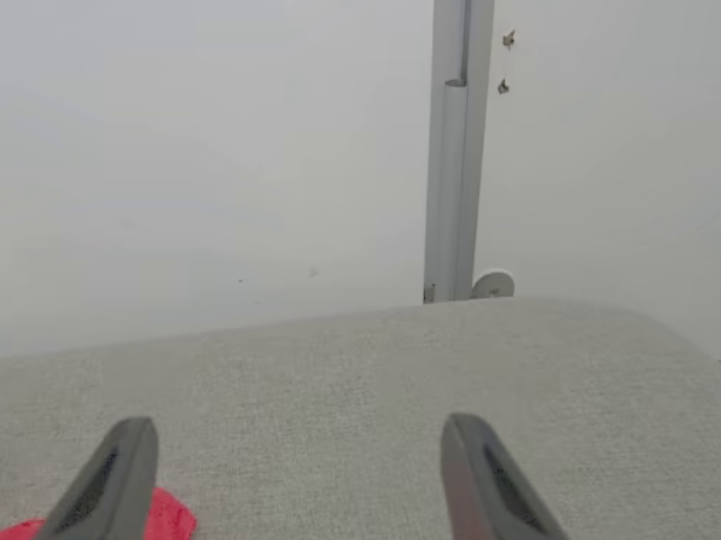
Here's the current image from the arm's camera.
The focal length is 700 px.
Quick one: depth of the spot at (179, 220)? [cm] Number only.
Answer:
57.5
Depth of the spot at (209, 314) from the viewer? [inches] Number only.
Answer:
24.4
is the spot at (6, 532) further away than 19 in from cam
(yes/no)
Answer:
No.
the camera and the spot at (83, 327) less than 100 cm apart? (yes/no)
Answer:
Yes.
